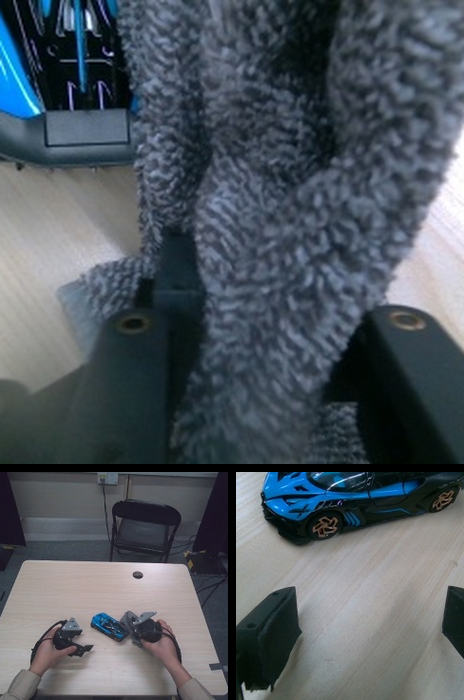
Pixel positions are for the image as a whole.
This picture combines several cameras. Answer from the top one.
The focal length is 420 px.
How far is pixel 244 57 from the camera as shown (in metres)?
0.070

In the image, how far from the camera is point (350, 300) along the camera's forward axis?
0.067 metres

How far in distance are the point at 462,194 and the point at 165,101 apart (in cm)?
10.9

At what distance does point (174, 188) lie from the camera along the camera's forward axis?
0.087 meters

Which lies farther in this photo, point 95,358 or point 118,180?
point 118,180

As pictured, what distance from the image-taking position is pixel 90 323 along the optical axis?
3.60 inches

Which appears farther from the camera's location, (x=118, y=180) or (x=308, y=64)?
(x=118, y=180)

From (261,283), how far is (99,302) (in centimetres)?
4.0

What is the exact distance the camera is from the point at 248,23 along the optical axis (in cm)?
6.8

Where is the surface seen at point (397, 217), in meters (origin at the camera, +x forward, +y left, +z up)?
(0.064, -0.024, 0.002)

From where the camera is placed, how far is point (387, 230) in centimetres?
6.4

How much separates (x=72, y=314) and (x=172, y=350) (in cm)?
4.0

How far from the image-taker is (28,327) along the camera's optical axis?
103 mm

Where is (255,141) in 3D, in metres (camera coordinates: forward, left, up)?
(0.075, -0.004, 0.016)

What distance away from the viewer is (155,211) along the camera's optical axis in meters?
0.089

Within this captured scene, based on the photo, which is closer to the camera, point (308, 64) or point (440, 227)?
point (308, 64)

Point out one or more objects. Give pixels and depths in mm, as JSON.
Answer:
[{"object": "cloth", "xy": [280, 194], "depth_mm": 75}]

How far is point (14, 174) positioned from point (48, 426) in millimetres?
80
